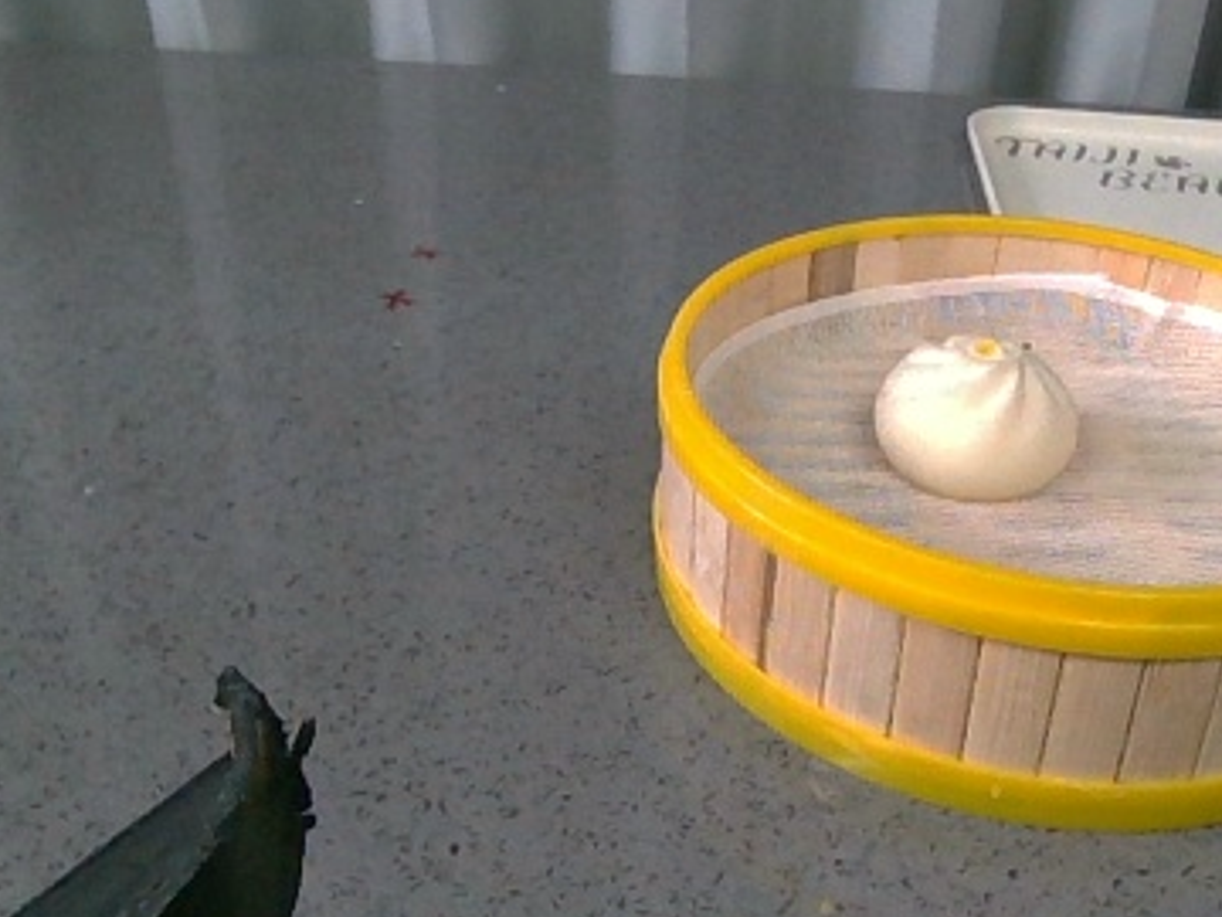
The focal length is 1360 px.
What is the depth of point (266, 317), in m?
0.52
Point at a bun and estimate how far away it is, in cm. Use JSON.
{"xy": [979, 419], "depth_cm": 36.8}
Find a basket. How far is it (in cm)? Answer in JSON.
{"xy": [1064, 677], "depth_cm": 29.4}
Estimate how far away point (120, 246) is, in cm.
57.2
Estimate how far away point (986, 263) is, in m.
0.47
